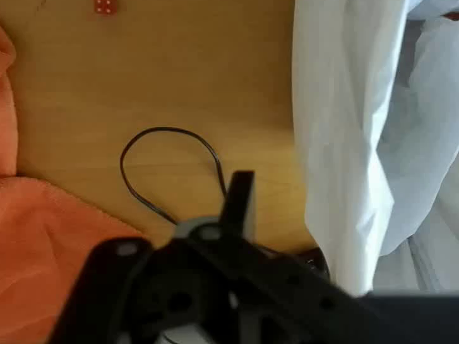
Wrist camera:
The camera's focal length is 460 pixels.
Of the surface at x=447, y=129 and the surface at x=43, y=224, the surface at x=43, y=224 is lower.
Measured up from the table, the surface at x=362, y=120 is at 28.9 cm.
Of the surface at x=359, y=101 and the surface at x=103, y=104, the surface at x=103, y=104 is lower.
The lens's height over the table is 44.7 cm.
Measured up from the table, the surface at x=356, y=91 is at 28.2 cm.
